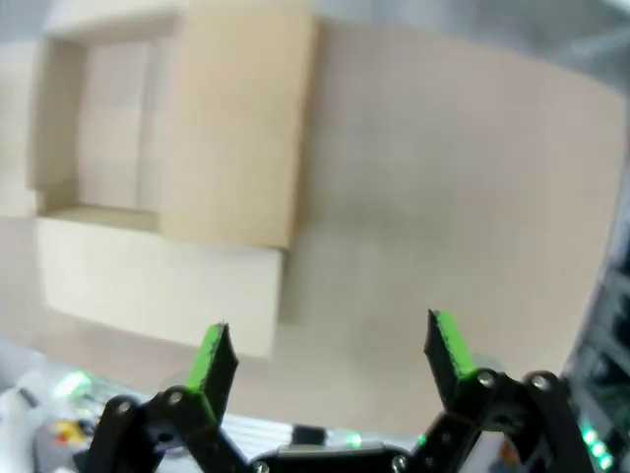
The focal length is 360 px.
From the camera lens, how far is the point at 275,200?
1.094 ft

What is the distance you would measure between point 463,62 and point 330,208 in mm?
253

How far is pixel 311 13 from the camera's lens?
0.298 m

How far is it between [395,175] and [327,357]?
0.876ft

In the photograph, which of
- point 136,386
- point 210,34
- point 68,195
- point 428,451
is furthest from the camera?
point 136,386

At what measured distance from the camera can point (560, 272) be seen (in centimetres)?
43.1

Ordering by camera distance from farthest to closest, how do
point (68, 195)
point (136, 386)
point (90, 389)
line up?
point (90, 389) > point (136, 386) > point (68, 195)

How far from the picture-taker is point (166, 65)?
412mm

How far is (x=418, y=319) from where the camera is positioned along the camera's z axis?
469mm

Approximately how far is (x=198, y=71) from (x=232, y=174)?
103mm

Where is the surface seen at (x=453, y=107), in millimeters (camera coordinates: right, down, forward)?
(169, -167, 397)

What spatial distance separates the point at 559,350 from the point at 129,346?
0.703 metres

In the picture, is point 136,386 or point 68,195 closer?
point 68,195

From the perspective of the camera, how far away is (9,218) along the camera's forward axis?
495mm

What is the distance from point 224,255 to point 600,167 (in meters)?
0.514

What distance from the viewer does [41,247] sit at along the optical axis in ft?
1.270

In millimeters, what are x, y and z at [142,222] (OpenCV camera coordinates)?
(-211, -27, 404)

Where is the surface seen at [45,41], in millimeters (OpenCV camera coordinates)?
(-349, -262, 314)

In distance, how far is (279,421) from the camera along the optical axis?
541 mm

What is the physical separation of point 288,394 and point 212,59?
46.6 cm

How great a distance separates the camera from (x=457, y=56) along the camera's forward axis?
380mm

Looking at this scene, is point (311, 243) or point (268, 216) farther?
point (311, 243)

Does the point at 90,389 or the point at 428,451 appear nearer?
the point at 428,451
